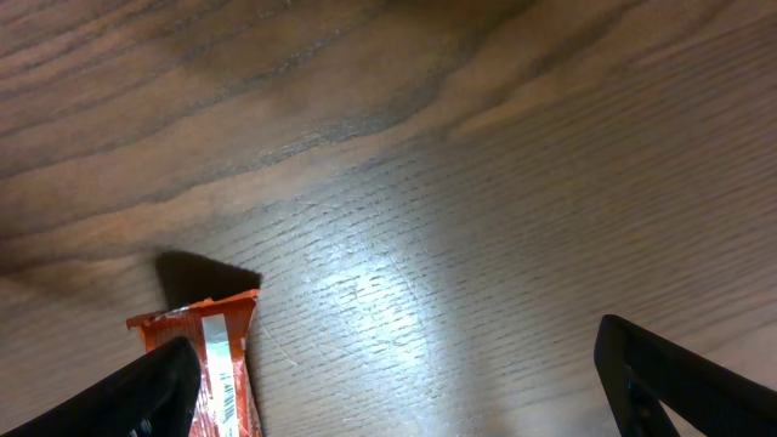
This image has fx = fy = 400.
Question: In which lateral direction, left or right, does the orange packet at pixel x=211, y=322 sit relative to the gripper?
Answer: From what I can see, left.

Question: What's the approach distance from the fingertips to the orange packet at pixel x=211, y=322 in cm?
Answer: The orange packet at pixel x=211, y=322: 6.4 cm.

